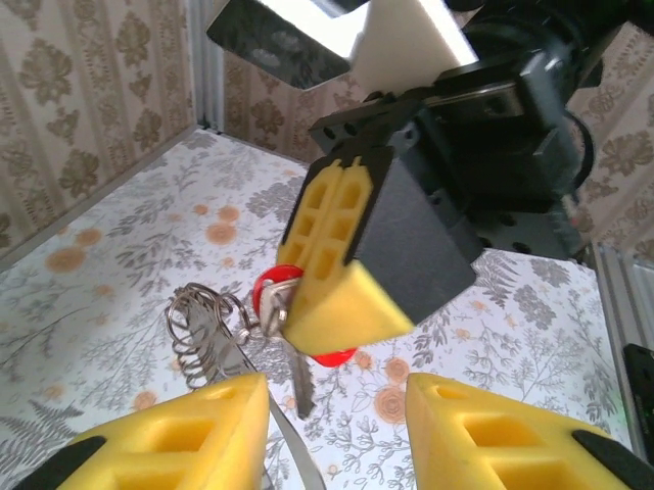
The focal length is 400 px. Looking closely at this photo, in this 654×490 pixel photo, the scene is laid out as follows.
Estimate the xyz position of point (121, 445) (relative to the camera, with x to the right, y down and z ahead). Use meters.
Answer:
(-0.033, 0.032, 0.063)

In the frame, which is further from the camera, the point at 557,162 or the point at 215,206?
the point at 215,206

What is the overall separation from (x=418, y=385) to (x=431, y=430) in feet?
0.038

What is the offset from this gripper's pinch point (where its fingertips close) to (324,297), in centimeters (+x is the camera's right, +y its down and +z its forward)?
(-0.4, -1.9, 2.7)

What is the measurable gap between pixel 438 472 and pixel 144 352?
0.397 metres

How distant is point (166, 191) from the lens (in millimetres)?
575

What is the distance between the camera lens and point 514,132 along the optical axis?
121 mm

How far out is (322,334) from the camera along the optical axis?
0.129 meters

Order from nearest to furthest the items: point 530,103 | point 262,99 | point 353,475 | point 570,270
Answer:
point 530,103
point 353,475
point 570,270
point 262,99

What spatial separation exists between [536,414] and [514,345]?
0.469m

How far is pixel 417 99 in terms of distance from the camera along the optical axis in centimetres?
14.1

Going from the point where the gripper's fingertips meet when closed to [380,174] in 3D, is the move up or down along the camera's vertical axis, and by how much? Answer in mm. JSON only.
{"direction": "up", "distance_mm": 56}

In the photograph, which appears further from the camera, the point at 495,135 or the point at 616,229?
the point at 616,229

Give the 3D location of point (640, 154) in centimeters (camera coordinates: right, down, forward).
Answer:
(44.0, -12.9, 55.9)

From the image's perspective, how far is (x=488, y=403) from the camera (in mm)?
74

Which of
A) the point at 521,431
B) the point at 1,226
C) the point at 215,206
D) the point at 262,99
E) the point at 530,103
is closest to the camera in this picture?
the point at 521,431

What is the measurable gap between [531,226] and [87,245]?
1.661 feet

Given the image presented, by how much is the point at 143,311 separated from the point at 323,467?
0.812 feet

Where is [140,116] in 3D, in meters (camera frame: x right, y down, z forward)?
(-0.294, -0.200, 0.612)

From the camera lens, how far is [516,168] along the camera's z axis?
121 mm

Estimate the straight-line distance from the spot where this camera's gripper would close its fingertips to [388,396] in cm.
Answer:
34.6

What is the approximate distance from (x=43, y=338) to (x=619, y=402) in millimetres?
631

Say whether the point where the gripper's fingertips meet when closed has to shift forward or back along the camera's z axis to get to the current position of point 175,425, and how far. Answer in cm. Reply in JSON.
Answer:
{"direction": "back", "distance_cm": 2.1}

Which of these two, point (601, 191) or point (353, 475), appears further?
point (601, 191)

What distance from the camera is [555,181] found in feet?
0.388

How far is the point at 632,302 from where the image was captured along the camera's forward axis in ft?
1.900

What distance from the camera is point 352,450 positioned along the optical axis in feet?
1.207
